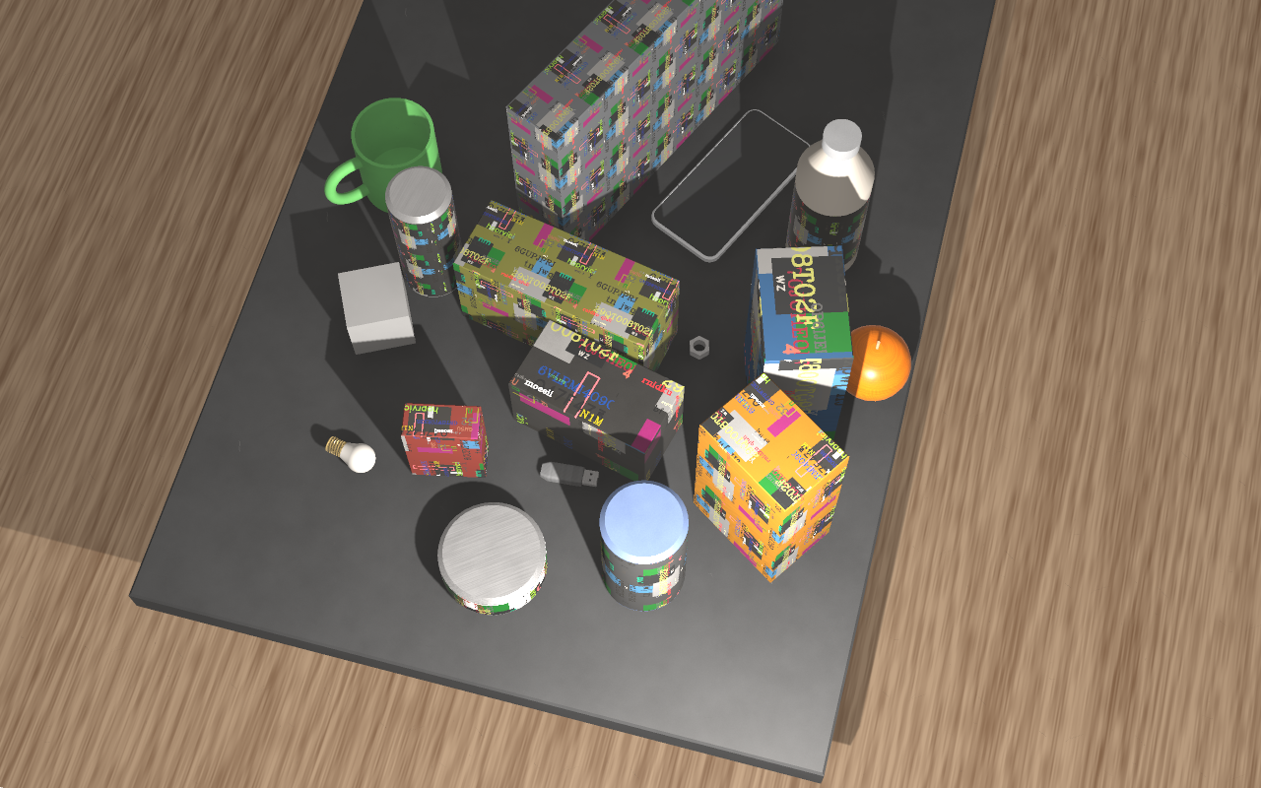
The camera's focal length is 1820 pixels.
Question: how far between the box at (x=564, y=287) and the phone at (x=730, y=185)
Answer: Roughly 22 centimeters.

Question: What's the range from the camera to the can at (x=493, y=558)?
Answer: Roughly 142 centimeters.

Question: How far is the surface at (x=963, y=514) from me, looking through this camera?
Answer: Roughly 230 centimeters.

Question: What is the direct line distance between the can at (x=493, y=558) and the surface at (x=537, y=547)?
Answer: Roughly 4 centimeters.

Question: Looking at this photo, what's the depth of the box at (x=564, y=287)?
Answer: Roughly 145 centimeters.

